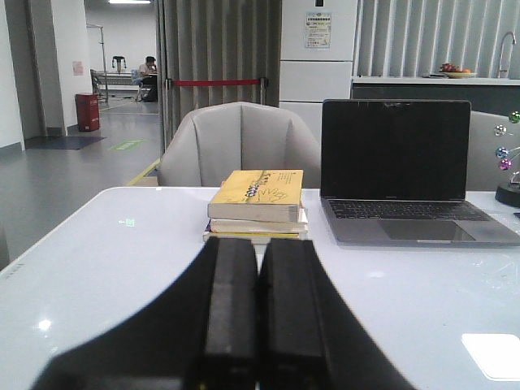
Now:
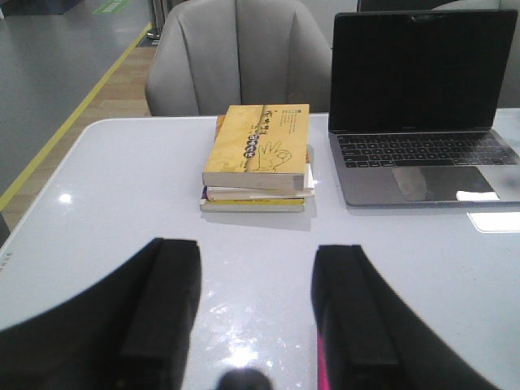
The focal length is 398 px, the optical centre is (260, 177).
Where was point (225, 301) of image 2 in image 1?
hidden
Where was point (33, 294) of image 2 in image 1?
[40, 290]
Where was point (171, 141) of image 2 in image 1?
[178, 201]
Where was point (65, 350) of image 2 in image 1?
on the gripper
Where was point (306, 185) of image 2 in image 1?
[300, 220]
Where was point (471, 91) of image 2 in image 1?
[442, 166]
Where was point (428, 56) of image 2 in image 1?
[401, 135]
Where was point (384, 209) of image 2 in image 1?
[372, 246]
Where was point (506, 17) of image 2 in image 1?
[462, 107]
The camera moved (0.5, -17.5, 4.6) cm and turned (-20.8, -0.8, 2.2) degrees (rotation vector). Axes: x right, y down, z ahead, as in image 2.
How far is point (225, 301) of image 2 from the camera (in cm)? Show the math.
In image 1: hidden, so can't triangulate
Estimated depth ~ 46.1 cm
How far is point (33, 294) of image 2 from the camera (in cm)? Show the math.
In image 1: (40, 290)
Lens distortion: small
Corrected for the turn = (40, 290) rotated by (20.8, 0.8, -2.2) degrees = (57, 150)
Disparity in y = 150 - 294 = -144 px
Pixels from centre = 150 - 177 = -27 px
Depth = (focal length * move down - pixels from centre * move ahead) / disparity = (398 * (-17.5) - (-27) * 4.6) / (-144) = (-6965 - (-124.2)) / (-144) = -6840.8 / (-144) = 47.5 cm
